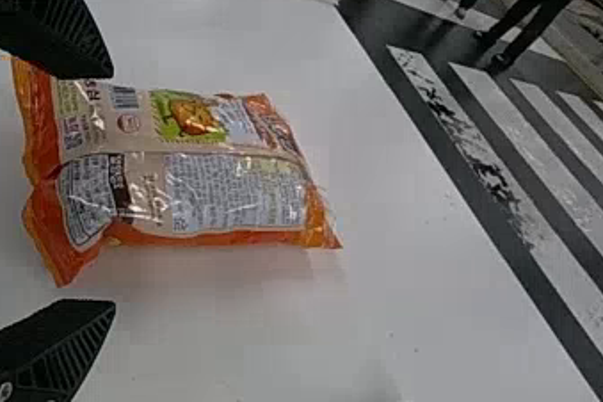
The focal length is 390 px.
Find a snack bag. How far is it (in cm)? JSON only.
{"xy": [162, 166], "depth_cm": 25.2}
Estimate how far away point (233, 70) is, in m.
0.463
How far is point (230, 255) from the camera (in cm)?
30.9
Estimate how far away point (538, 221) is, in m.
2.189
